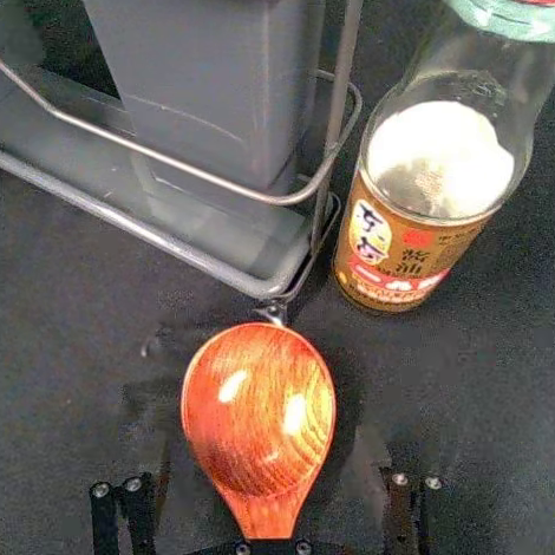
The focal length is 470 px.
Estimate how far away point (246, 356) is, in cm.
18.9
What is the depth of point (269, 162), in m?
0.154
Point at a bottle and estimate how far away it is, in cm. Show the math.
Location: (448, 141)
Endpoints: (380, 102), (527, 165)
Size in the image = √((527 - 380)² + (165 - 102)²) = 160 px
Actual size ≈ 4.4 cm
Depth = focal length · actual size / size in the image = 470 · 4.4 / 160 = 12.9 cm
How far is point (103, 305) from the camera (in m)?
0.228
